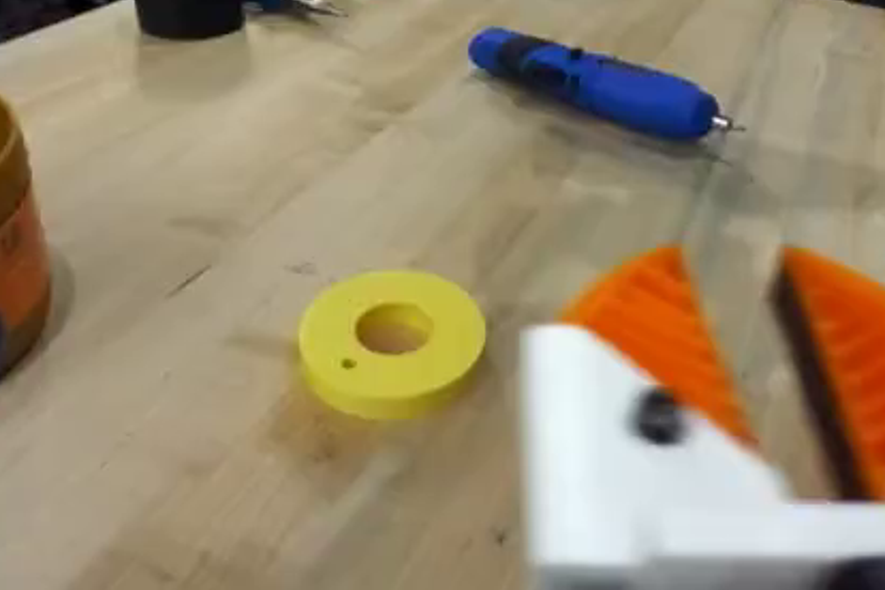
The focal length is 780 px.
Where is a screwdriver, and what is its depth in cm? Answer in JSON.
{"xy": [597, 82], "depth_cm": 58.1}
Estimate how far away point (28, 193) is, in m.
0.337
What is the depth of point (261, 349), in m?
0.377
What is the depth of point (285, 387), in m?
0.359
